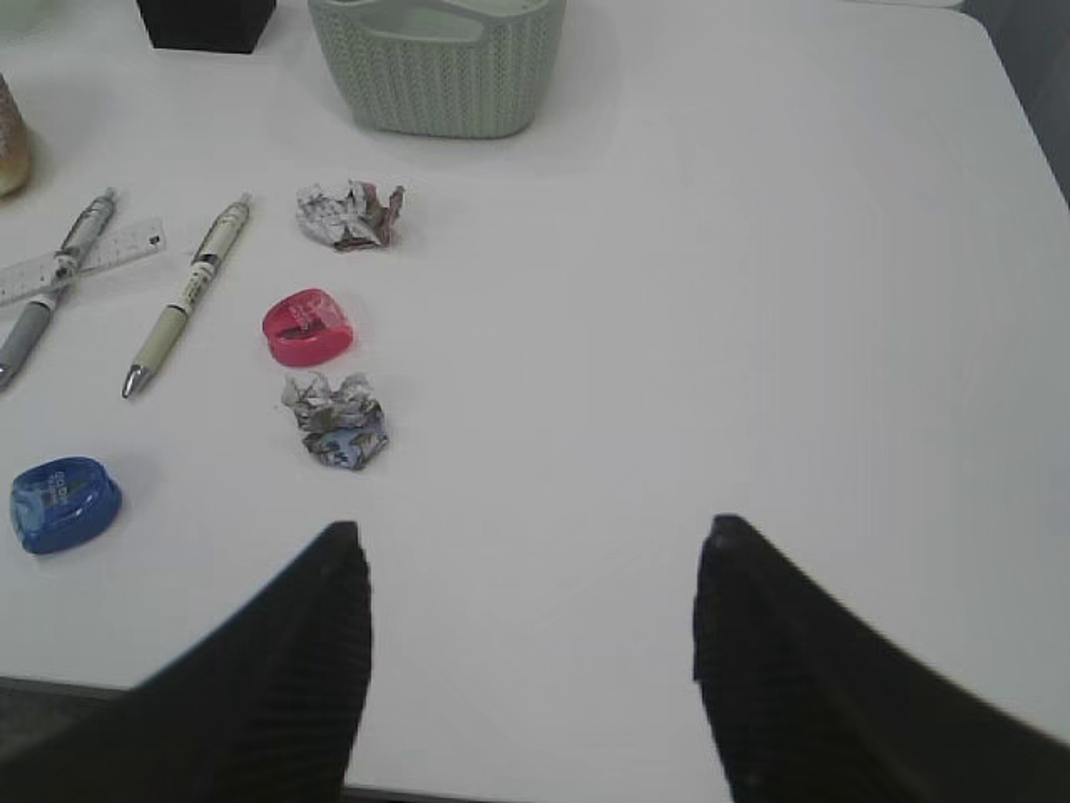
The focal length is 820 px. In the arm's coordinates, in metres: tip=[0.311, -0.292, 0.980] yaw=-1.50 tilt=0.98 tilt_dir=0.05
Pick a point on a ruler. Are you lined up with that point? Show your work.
Ruler: at (42, 275)
Where the gripper would land if lowered vertically: (506, 749)
Gap right in the picture ≈ -0.244 m
Gap up in the picture ≈ 0.236 m
Picture right, in the arm's axes = (cos(yaw), sin(yaw)) = (cos(-1.50), sin(-1.50)) = (0.071, -0.997)
Picture up, in the arm's axes = (-sin(yaw), cos(yaw)) = (0.997, 0.071)
Move = gap right × picture right + gap up × picture up = -0.244 × (0.071, -0.997) + 0.236 × (0.997, 0.071) = (0.218, 0.260) m
Goal = tip + move = (0.311, -0.292) + (0.218, 0.260) = (0.529, -0.032) m
Distance to move = √(0.218² + 0.260²) = 0.339 m
Lined up (within 0.02 m)? 0.339 ≥ 0.02, so no
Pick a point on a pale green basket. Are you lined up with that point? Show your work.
Pale green basket: at (437, 67)
Where the gripper would land if lowered vertically: (506, 749)
Gap right in the picture ≈ -0.040 m
Gap up in the picture ≈ 0.360 m
Picture right, in the arm's axes = (cos(yaw), sin(yaw)) = (cos(-1.50), sin(-1.50)) = (0.071, -0.997)
Picture up, in the arm's axes = (-sin(yaw), cos(yaw)) = (0.997, 0.071)
Move = gap right × picture right + gap up × picture up = -0.040 × (0.071, -0.997) + 0.360 × (0.997, 0.071) = (0.356, 0.065) m
Goal = tip + move = (0.311, -0.292) + (0.356, 0.065) = (0.667, -0.227) m
Distance to move = √(0.356² + 0.065²) = 0.362 m
Lined up (within 0.02 m)? 0.362 ≥ 0.02, so no
